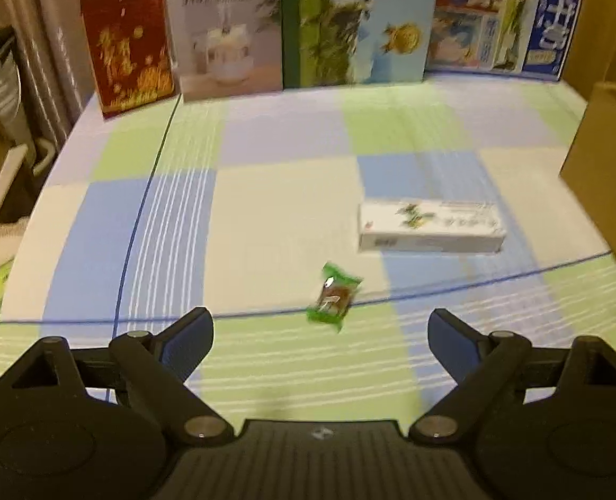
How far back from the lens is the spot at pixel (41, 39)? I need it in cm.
102.4 cm
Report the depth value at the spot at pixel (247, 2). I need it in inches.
15.3 in
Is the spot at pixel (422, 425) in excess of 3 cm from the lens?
yes
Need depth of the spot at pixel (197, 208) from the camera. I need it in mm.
363 mm
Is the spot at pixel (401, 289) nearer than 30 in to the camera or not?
yes
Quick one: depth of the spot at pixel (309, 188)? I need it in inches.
15.0 in
